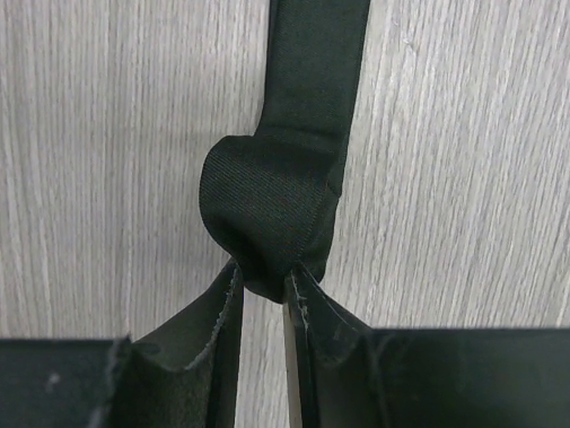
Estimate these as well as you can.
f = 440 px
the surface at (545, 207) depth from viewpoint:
18.9 centimeters
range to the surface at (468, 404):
3.2 centimeters
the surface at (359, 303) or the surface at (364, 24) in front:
the surface at (364, 24)
